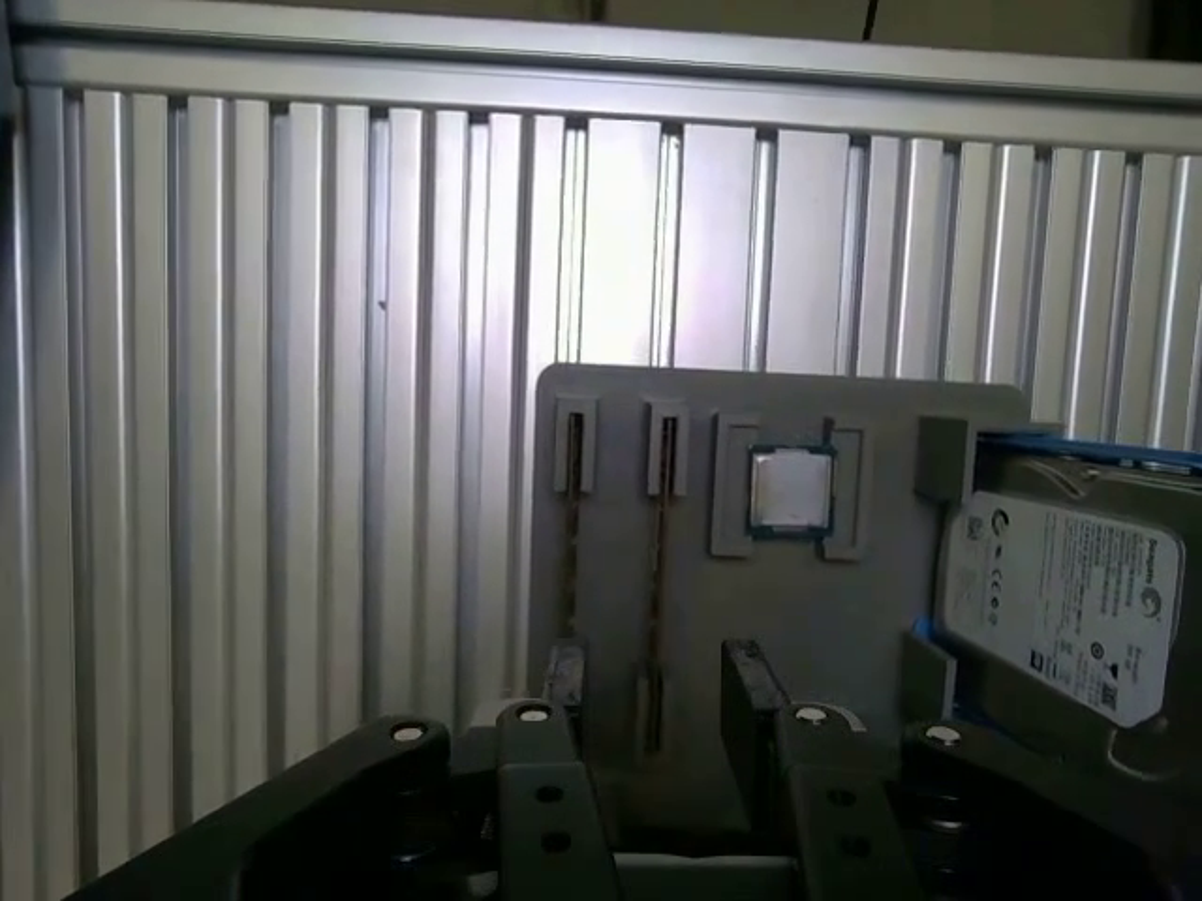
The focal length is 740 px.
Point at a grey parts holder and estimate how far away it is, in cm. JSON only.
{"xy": [829, 605], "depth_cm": 31.5}
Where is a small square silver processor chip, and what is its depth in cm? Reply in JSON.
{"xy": [791, 477], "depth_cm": 29.8}
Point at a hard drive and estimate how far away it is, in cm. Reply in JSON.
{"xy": [1071, 573], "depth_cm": 23.2}
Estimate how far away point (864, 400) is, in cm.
30.8
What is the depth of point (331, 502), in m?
0.310
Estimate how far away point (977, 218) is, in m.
0.311
